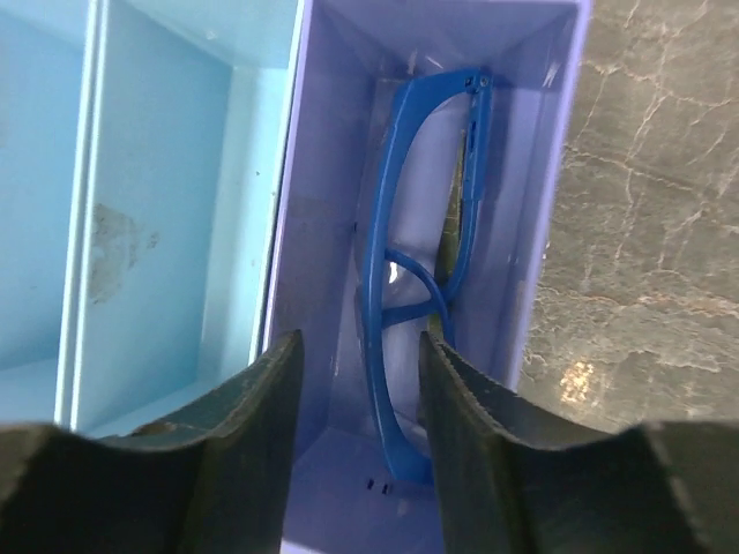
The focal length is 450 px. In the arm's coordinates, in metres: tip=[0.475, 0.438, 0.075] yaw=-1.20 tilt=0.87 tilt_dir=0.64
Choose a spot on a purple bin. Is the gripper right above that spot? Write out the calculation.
Purple bin: pixel (329, 173)
Going straight down, the gripper lands at: (366, 337)
Offset right in the image ≈ -0.017 m
Offset up in the image ≈ 0.058 m
Image right, in the arm's axes = (cos(yaw), sin(yaw)) = (cos(-1.20), sin(-1.20)) = (0.362, -0.932)
Image up, in the arm's axes = (-sin(yaw), cos(yaw)) = (0.932, 0.362)
Move = offset right * image right + offset up * image up = -0.017 * (0.362, -0.932) + 0.058 * (0.932, 0.362) = (0.048, 0.037) m
Target = tip + move = (0.475, 0.438) + (0.048, 0.037) = (0.523, 0.475) m
Length of the move = sqrt(0.048^2 + 0.037^2) = 0.061 m
Lined up (within 0.02 m)? 0.061 >= 0.02, so no
